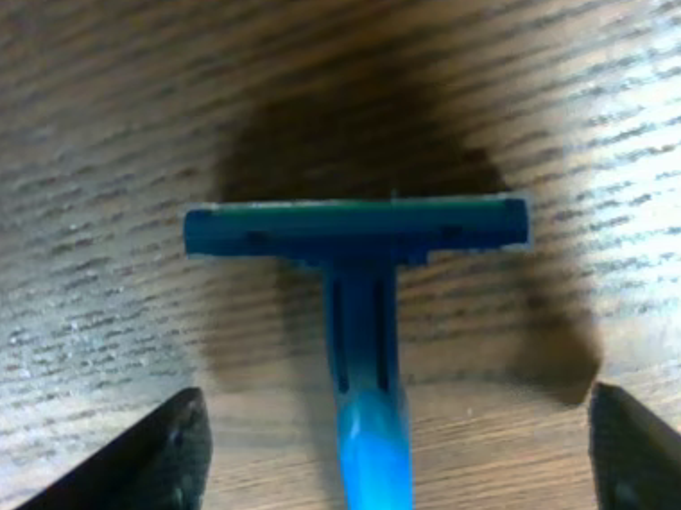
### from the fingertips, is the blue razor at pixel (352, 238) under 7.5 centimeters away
yes

